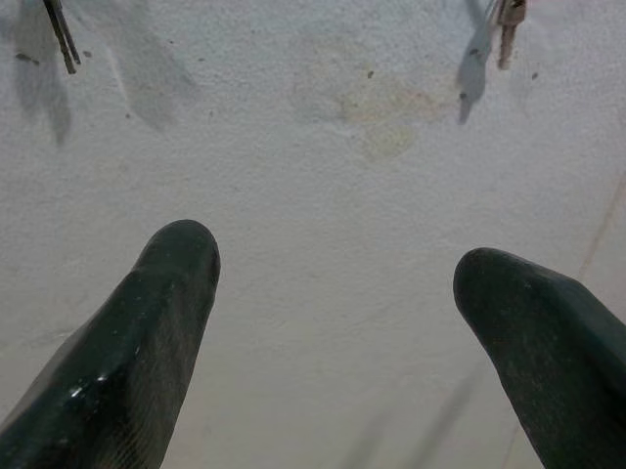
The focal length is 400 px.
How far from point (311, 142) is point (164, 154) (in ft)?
0.271

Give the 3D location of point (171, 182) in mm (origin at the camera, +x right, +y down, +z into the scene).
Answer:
(-82, -29, 228)

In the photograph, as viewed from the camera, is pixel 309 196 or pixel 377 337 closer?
pixel 309 196

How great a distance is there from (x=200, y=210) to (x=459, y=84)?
173 mm

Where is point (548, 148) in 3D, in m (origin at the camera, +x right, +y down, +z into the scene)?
(0.166, -0.061, 0.284)

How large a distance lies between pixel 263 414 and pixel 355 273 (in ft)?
0.587

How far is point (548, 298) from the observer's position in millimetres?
72

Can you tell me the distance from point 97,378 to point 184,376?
0.027 meters

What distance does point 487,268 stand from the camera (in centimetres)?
9.3

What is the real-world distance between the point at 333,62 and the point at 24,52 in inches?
5.64

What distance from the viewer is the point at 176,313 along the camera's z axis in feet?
0.238

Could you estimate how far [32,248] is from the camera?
23.0cm

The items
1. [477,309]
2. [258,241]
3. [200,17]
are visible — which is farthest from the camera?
[258,241]

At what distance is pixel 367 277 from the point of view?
311 millimetres

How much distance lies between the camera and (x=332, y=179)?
0.834ft

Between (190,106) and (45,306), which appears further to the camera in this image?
(45,306)

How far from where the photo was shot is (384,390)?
40.8 centimetres

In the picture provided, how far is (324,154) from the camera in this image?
243 mm

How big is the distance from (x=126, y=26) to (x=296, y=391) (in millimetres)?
315

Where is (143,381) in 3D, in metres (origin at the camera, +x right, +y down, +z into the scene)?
(-0.027, 0.023, 0.062)

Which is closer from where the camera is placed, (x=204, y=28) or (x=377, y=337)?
(x=204, y=28)

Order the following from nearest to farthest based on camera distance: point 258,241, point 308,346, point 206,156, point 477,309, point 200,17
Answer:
point 477,309, point 200,17, point 206,156, point 258,241, point 308,346

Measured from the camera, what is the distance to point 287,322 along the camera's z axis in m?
0.317
